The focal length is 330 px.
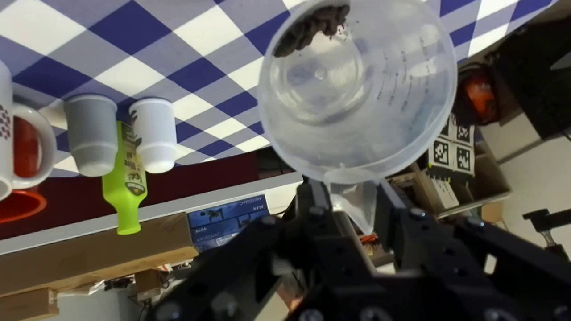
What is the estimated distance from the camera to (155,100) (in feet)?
1.083

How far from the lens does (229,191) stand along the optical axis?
2.446 ft

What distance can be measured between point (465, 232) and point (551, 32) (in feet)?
7.385

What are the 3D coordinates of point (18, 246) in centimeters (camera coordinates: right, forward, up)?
(-53.9, 66.4, -17.5)

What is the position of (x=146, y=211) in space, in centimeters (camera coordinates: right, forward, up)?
(-30.0, 71.0, -11.2)

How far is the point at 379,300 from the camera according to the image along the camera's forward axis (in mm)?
77

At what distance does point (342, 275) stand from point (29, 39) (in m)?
0.265

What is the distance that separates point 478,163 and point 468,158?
1.125ft

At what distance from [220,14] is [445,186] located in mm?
2733

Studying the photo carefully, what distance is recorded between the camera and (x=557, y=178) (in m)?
2.264

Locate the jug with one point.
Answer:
(392, 111)

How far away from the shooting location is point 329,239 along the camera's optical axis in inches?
4.09

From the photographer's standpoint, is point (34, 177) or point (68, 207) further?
point (68, 207)

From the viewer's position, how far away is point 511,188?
2652mm

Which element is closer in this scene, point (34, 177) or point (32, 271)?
point (34, 177)

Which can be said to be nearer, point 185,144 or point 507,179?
point 185,144

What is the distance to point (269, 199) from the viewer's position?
0.831 metres

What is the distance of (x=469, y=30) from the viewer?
1.257 ft
